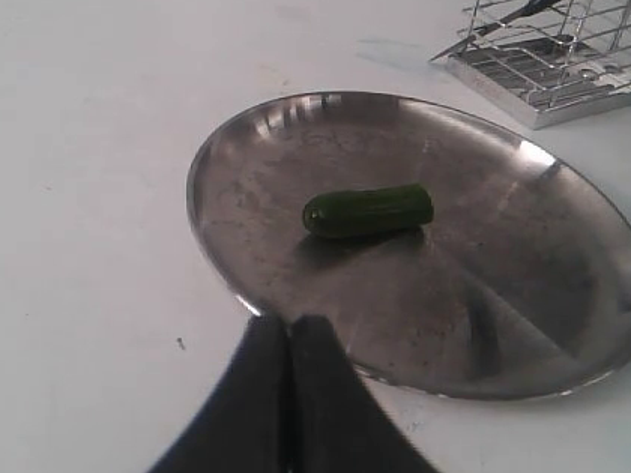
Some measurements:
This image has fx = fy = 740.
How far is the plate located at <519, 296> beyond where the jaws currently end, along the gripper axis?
Looks like 0.240 metres.
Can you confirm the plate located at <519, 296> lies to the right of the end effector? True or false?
true
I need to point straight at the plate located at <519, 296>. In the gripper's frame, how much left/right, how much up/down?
You'd move 0.124 metres right and 0.126 metres down.
